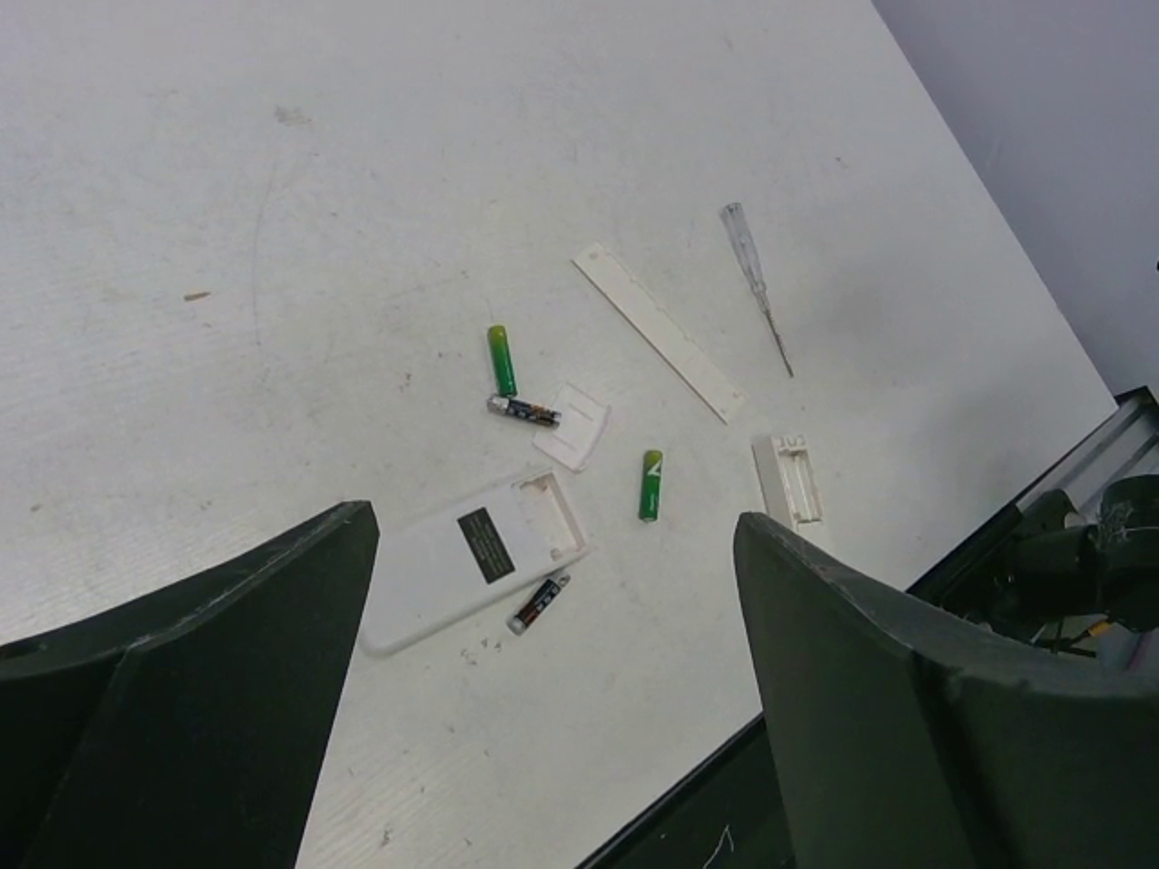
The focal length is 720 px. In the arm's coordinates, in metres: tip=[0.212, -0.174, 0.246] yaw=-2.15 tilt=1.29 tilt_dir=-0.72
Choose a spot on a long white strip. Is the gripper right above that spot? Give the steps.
Long white strip: at (598, 263)
Going straight down, the gripper lands at: (378, 631)
Gap right in the image ~ 0.118 m
Gap up in the image ~ 0.244 m
Image right, in the arm's axes = (cos(yaw), sin(yaw)) = (cos(-2.15), sin(-2.15)) = (-0.547, -0.837)
Image up, in the arm's axes = (-sin(yaw), cos(yaw)) = (0.837, -0.547)
Move = gap right * image right + gap up * image up = 0.118 * (-0.547, -0.837) + 0.244 * (0.837, -0.547) = (0.140, -0.232) m
New position = tip + move = (0.212, -0.174) + (0.140, -0.232) = (0.352, -0.406) m
Distance to move = sqrt(0.140**2 + (-0.232)**2) = 0.271 m
Lined up (within 0.02 m)? 0.271 >= 0.02, so no
